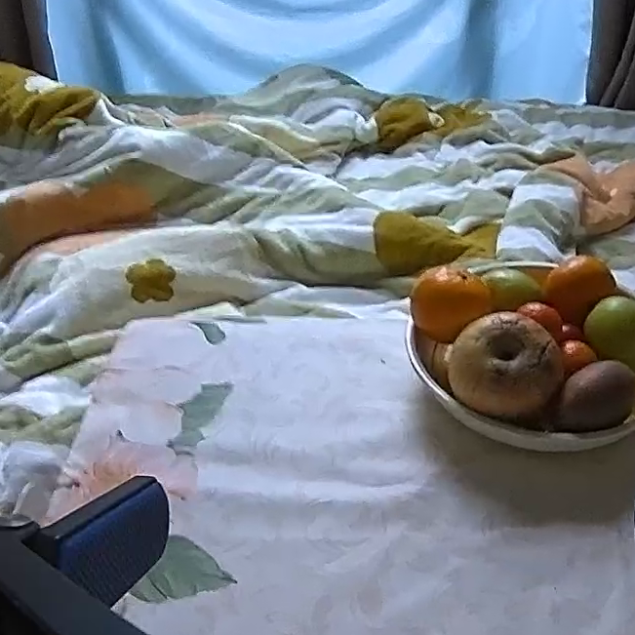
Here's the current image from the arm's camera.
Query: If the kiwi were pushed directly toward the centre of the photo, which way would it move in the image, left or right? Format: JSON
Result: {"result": "left"}
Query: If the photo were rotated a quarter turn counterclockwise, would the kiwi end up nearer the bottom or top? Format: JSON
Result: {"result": "top"}
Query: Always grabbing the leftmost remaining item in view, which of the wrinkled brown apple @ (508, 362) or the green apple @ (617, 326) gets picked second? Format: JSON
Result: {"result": "the green apple"}
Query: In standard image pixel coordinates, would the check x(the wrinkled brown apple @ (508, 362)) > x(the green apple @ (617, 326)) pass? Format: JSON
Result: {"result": "no"}
